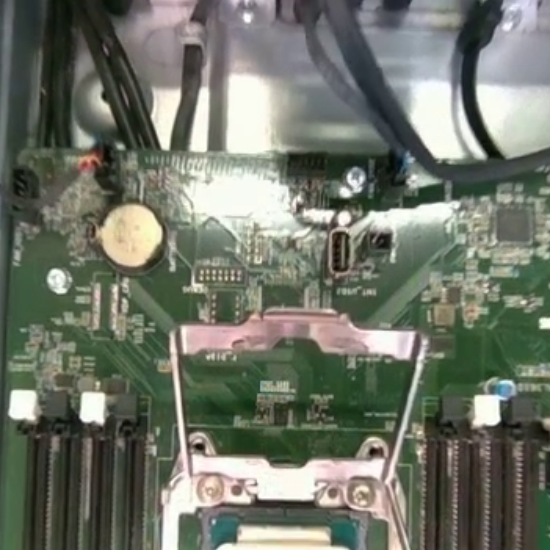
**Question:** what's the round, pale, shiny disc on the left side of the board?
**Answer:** It's a coin cell battery.

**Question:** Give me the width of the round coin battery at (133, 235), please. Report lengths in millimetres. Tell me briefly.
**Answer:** 23 mm

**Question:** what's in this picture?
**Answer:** A green server-style motherboard in a metal chassis, with a CPU socket and its raised retention frame at the bottom, memory slots on both sides, a coin cell battery, and black cables along the top.

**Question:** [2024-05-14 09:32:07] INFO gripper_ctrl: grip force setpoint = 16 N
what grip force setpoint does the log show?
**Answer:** The log shows a grip force setpoint of 16 N.

